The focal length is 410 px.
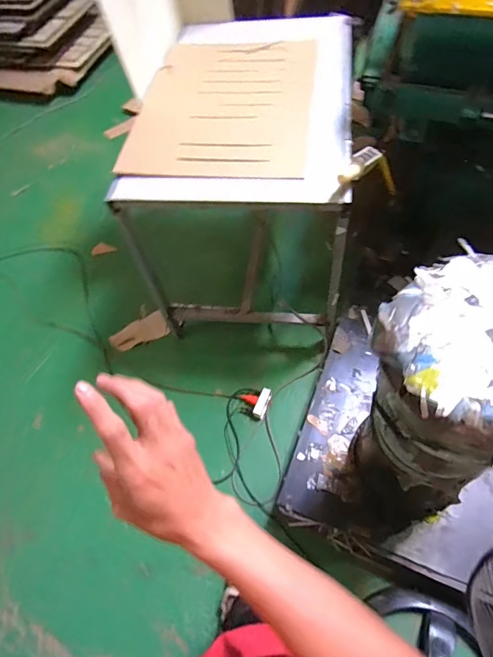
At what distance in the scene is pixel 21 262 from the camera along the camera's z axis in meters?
2.107

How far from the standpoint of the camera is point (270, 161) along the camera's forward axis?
1.127 m

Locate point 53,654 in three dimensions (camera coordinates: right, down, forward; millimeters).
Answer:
(-592, 1002, 1250)

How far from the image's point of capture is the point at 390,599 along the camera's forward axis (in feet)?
4.101

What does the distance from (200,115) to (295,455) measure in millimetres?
1116

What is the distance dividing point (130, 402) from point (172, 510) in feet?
0.314

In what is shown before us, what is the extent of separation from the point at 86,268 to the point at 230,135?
1211 mm

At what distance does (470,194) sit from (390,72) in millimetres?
592

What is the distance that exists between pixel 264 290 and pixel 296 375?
16.15 inches

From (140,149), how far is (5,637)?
1.537 m

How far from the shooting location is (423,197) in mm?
1631

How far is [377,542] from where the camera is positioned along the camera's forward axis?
3.901 ft

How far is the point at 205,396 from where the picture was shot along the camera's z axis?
158.3cm

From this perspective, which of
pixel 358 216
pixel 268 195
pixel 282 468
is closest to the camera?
pixel 268 195

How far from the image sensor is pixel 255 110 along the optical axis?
1260mm

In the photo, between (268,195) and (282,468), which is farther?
(282,468)

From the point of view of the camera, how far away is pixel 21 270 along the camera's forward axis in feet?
6.849

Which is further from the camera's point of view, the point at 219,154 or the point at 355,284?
the point at 355,284

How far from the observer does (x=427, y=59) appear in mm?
1218

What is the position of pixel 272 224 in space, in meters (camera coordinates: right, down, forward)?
(0.114, -0.461, 1.801)

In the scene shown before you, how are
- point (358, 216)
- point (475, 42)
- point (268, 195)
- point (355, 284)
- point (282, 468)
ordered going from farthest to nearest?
point (358, 216) → point (355, 284) → point (282, 468) → point (475, 42) → point (268, 195)

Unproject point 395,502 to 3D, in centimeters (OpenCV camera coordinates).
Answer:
(43.4, 50.6, 118.2)

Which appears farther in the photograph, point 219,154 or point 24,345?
point 24,345
